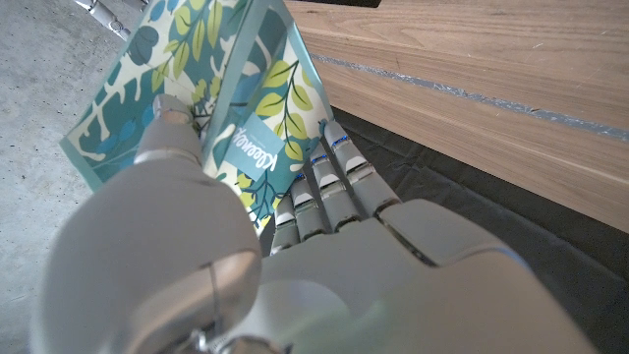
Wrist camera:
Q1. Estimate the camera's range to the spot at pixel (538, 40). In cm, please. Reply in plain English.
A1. 20.9 centimetres or so.

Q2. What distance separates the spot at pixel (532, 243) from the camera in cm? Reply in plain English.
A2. Somewhere near 45.4 centimetres.

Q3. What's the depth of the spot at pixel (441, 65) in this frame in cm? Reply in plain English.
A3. Looks like 31.0 centimetres.

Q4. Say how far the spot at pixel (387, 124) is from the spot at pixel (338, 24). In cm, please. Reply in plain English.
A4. That's roughly 32.6 centimetres.

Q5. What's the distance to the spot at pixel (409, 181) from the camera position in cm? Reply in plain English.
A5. 60.2 centimetres from the camera.

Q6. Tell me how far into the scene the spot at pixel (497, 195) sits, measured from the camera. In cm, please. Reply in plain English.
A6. Depth: 50.0 centimetres.

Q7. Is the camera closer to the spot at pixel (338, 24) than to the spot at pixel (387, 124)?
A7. yes

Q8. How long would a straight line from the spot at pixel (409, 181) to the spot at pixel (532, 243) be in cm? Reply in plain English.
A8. I get 26.6 centimetres.

